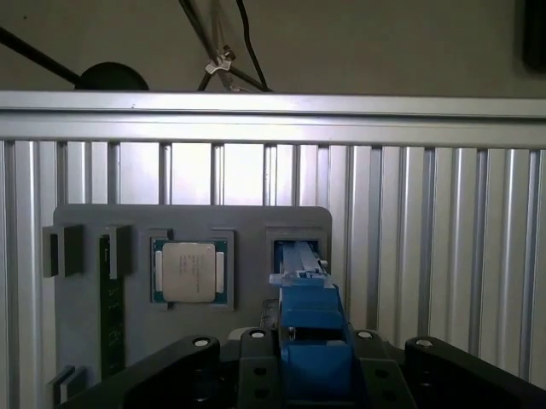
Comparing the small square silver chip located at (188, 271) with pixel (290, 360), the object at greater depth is the small square silver chip located at (188, 271).
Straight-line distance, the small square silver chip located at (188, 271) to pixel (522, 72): 126 centimeters.
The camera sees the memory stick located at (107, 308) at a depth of 23 centimeters.
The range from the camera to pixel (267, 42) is 103 centimeters.
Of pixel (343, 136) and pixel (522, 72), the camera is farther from pixel (522, 72).
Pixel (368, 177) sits 26 centimeters from the camera.
